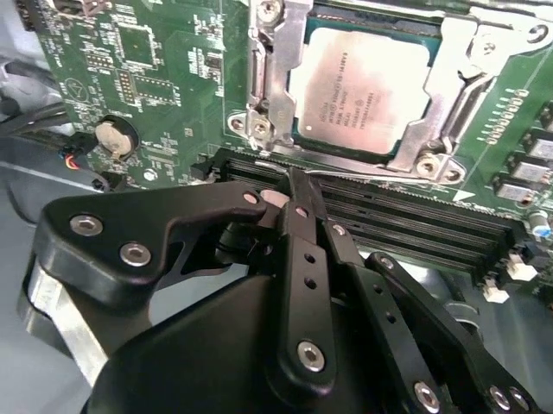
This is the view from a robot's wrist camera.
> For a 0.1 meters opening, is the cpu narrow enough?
yes
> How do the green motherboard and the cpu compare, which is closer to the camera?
the cpu
